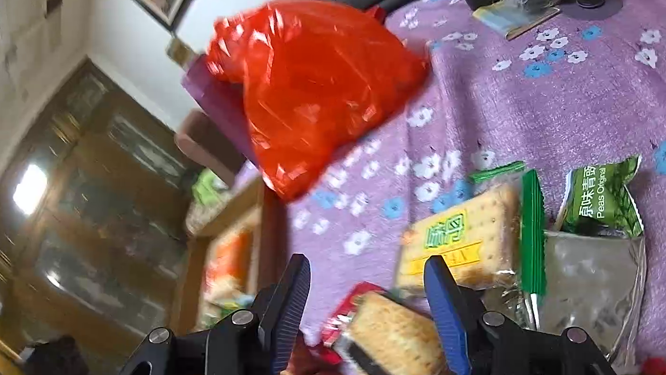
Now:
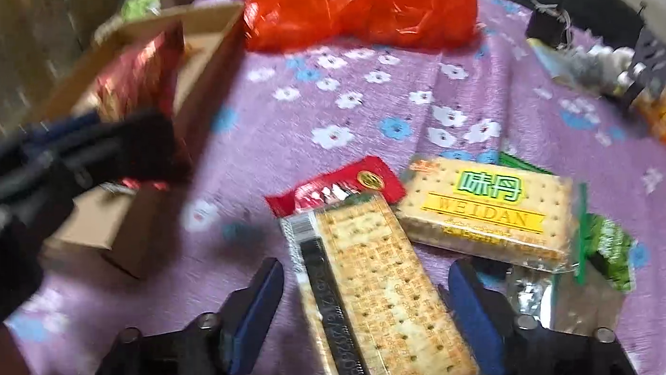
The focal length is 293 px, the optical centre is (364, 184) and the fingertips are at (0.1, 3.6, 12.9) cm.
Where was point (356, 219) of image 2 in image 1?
[365, 315]
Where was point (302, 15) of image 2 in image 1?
[298, 159]
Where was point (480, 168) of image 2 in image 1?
[438, 218]
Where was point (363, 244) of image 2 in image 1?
[372, 324]
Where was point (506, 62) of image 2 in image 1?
[452, 72]
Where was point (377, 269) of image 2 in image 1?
[383, 330]
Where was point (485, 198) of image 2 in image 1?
[441, 247]
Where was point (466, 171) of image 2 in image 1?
[428, 228]
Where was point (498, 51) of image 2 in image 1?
[443, 66]
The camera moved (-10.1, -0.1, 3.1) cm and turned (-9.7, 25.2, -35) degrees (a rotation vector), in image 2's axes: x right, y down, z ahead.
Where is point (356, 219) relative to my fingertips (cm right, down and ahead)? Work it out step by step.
In image 1: (365, 315)
Lens distortion: small
Without the rotation = (365, 315) rotated by (9.7, -25.2, 35) degrees = (167, 211)
Disparity in x = 167 − 356 = -189 px
Pixels from centre = 167 − 364 = -197 px
Depth = (focal length × move right − pixels from centre × move ahead) / disparity = (293 × (-10.1) − (-197) × 3.1) / (-189) = (-2959.3 − (-610.7)) / (-189) = -2348.6 / (-189) = 12.4 cm
Right of the camera = (x − centre x) × depth / focal length = (356 − 364) × 12.4 / 293 = -0.3 cm
Down from the camera = (y − centre y) × depth / focal length = (219 − 184) × 12.4 / 293 = 1.5 cm
From the fingertips = (right, down, depth) − fingertips = (-0.3, 1.5, 12.4) − (0.1, 3.6, 12.9) = (-0.4, -2.1, -0.5) cm
Would the fingertips close on that exact spot? no
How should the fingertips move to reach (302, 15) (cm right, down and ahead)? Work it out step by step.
In image 1: (298, 159)
Lens distortion: too large to triangulate
Depth by eye ≈ 24.1 cm
Right of the camera ≈ -5.9 cm
Down from the camera ≈ -16.0 cm
From the fingertips = (right, down, depth) − fingertips = (-5.9, -16.0, 24.1) − (0.1, 3.6, 12.9) = (-6.0, -19.6, 11.2) cm
Would the fingertips close on that exact spot? no
